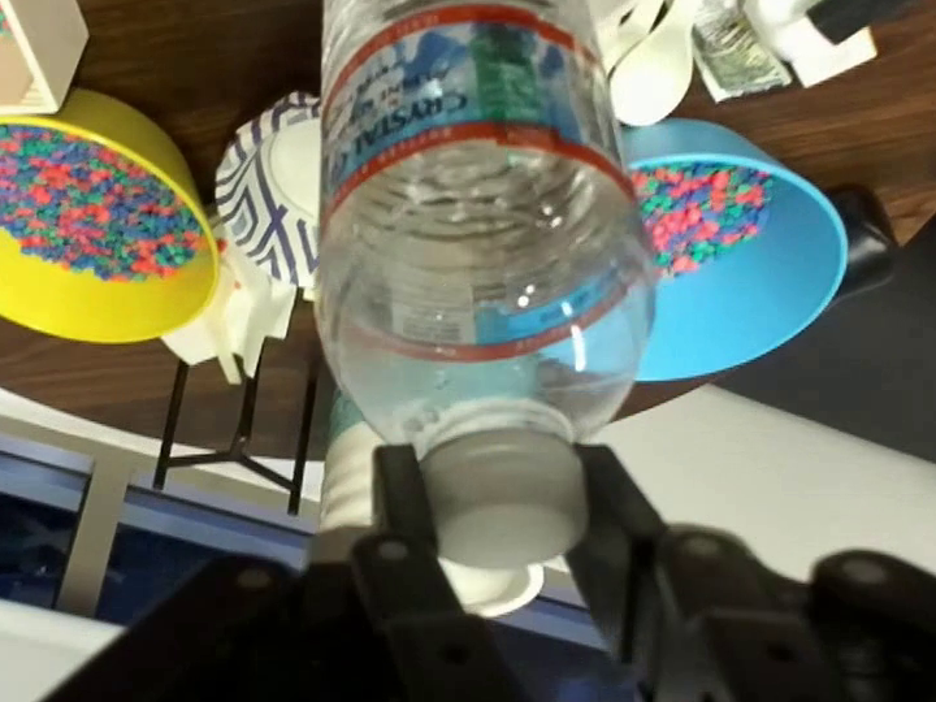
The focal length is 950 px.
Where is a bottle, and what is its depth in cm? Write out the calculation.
Pixel: (484, 260)
Endpoints: (323, 239), (642, 239)
Size in pixels = 642 - 323 = 319 px
Physical size ~ 5.7 cm
Depth = focal length * physical size / size in pixels = 950 * 5.7 / 319 = 17.0 cm
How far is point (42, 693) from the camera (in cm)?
94.9
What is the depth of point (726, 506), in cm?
158.8
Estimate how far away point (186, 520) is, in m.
1.26
